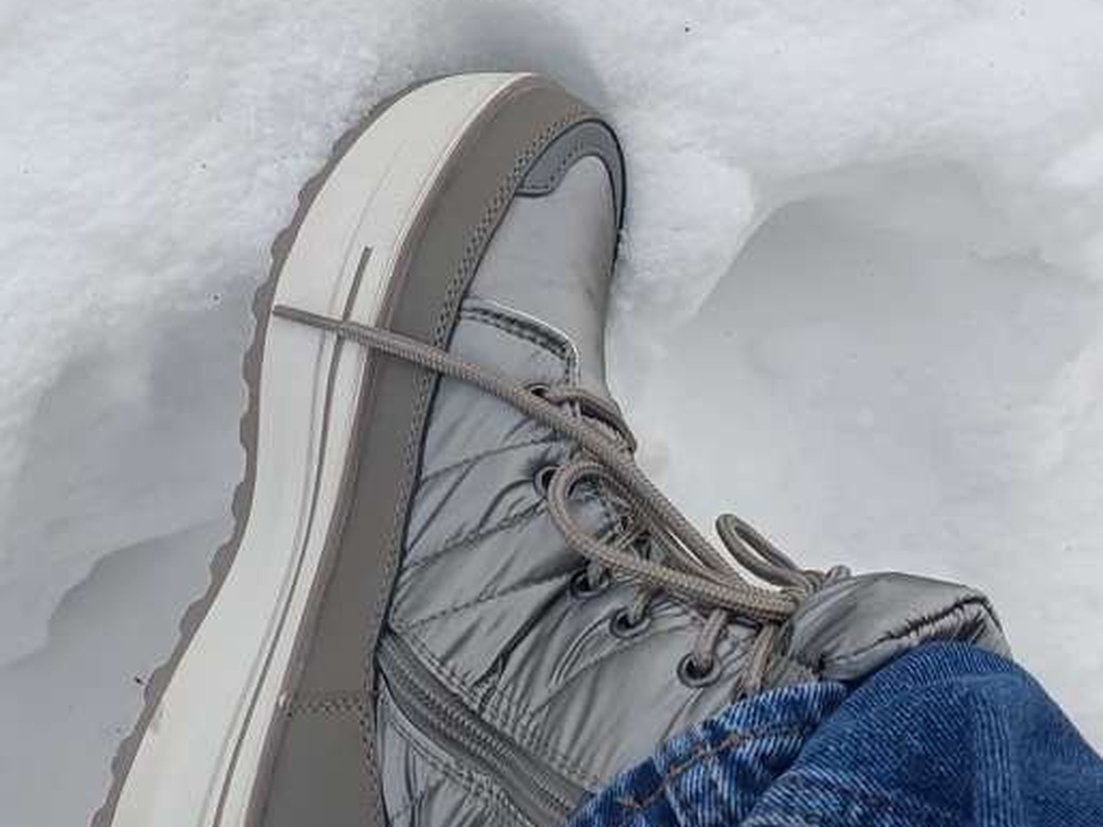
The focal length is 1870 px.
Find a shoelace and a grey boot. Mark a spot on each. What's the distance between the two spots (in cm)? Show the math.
Shoelace: pixel (635, 502), depth ~ 57.2 cm
Grey boot: pixel (442, 577), depth ~ 56.6 cm
Offset in the image plane ~ 6.2 cm
Depth offset = 57.2 - 56.6 = 0.6 cm
Distance = sqrt(offset in the image plane**2 + depth offset**2) = sqrt(6.2**2 + 0.6**2) = 6.2 cm
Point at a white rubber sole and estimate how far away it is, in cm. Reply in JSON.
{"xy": [266, 555], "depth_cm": 57.9}
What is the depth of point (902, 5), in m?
0.604
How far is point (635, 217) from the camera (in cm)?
62.1
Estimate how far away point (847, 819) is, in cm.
39.0
